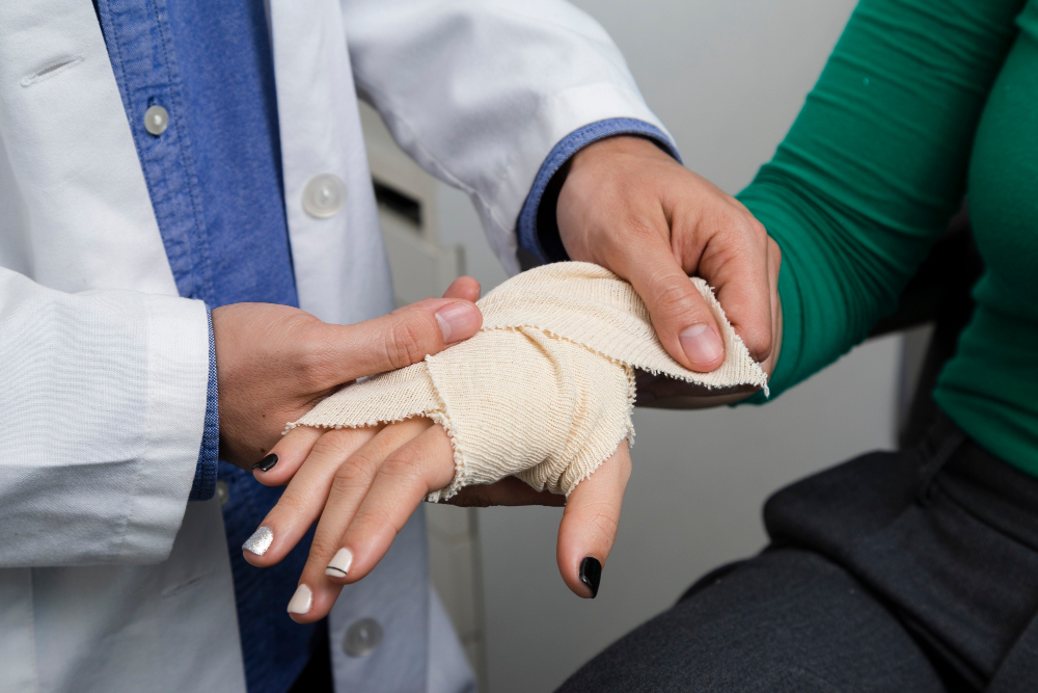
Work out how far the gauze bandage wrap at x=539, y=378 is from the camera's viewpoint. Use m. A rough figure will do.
I'd estimate 0.41 m.

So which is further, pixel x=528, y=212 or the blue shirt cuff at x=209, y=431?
Pixel x=528, y=212 sits farther back.

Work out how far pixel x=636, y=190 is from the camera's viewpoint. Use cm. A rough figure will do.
I'd say 49 cm.

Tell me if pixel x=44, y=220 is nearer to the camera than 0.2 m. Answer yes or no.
no

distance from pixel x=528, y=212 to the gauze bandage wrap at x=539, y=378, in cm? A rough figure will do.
It's about 17 cm.

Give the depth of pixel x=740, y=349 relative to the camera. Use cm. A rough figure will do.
About 45 cm from the camera.

